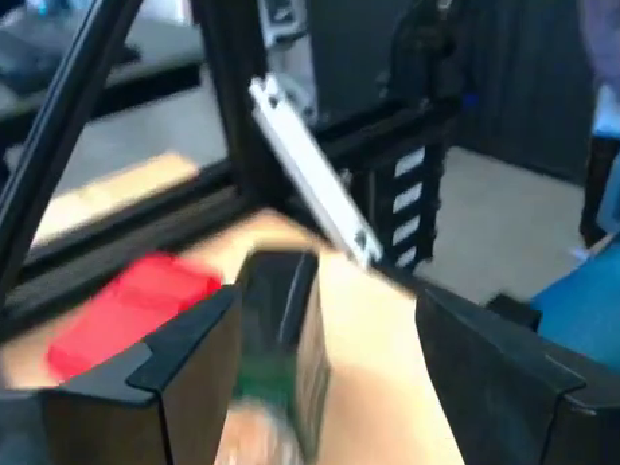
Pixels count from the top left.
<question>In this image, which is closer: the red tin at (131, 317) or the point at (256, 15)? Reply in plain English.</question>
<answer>Between the red tin at (131, 317) and the point at (256, 15), the one closer to the camera is the red tin at (131, 317).</answer>
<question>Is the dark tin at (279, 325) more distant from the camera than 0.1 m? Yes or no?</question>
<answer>yes</answer>
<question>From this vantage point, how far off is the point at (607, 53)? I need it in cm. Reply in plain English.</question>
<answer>Along the camera's viewing axis, the point at (607, 53) is 60.9 cm out.</answer>
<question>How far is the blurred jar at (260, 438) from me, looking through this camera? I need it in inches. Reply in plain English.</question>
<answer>From the lens, the blurred jar at (260, 438) is about 6.0 in away.</answer>
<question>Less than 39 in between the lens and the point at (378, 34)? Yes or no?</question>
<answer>no</answer>
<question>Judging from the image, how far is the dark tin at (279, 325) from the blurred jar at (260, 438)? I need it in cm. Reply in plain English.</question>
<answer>As the crow flies, the dark tin at (279, 325) to the blurred jar at (260, 438) is 4.1 cm.</answer>
